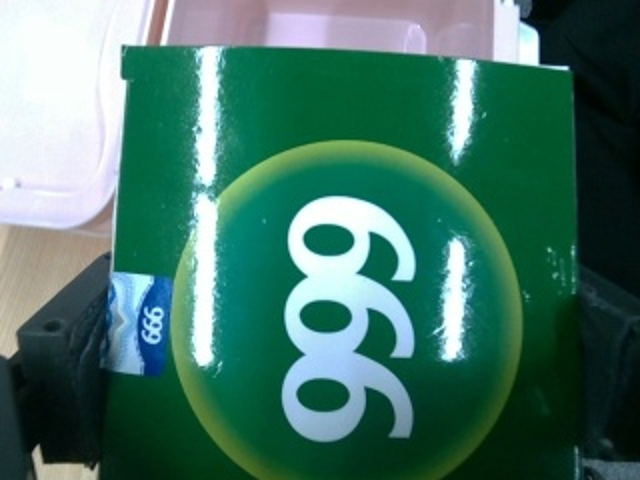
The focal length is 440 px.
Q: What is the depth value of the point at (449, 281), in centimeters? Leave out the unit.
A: 7.5
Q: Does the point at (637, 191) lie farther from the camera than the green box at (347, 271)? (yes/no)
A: yes
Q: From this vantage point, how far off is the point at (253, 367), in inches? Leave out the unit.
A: 2.8
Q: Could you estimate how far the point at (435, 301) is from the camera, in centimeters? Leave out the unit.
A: 7.4
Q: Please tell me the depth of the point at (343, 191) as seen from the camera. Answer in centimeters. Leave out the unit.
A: 7.5
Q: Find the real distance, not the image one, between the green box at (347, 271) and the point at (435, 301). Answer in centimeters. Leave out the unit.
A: 1.5
